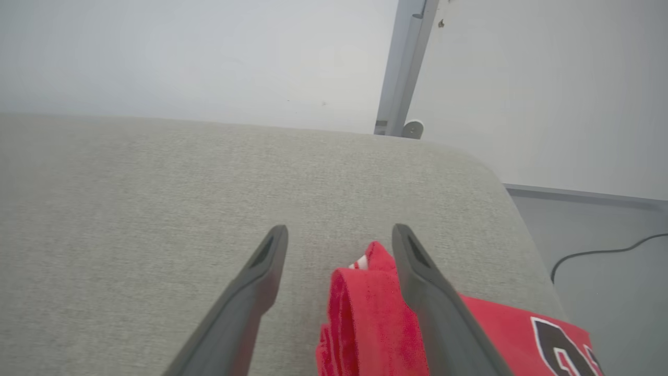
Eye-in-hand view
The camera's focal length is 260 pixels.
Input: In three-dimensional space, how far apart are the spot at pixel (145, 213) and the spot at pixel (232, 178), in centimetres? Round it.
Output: About 8 centimetres
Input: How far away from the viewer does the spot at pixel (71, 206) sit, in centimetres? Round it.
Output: About 24 centimetres
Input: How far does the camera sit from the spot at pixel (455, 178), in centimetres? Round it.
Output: About 28 centimetres
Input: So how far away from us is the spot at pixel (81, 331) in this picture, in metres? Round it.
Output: About 0.17 metres
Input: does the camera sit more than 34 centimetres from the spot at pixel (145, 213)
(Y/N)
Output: N
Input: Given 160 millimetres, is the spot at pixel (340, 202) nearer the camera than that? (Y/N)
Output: N
